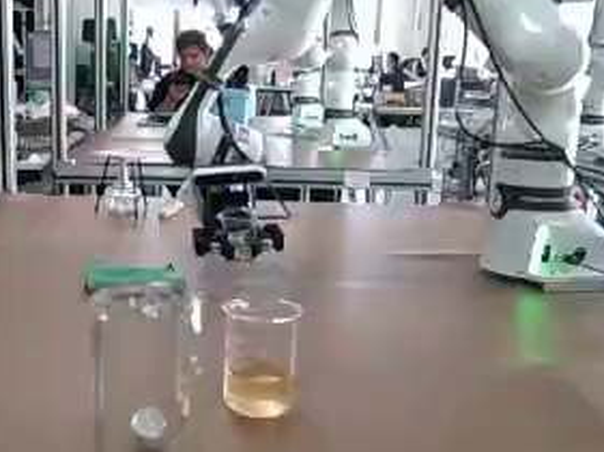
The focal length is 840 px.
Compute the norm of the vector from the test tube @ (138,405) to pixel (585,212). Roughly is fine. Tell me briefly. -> Looks like 1295 millimeters.
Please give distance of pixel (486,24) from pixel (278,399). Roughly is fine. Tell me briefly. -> roughly 722 millimeters
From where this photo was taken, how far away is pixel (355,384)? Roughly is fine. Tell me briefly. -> That's 876 millimeters.
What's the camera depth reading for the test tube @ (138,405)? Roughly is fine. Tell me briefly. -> Around 144 millimeters.
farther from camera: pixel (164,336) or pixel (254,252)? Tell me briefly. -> Pixel (254,252) is deeper.
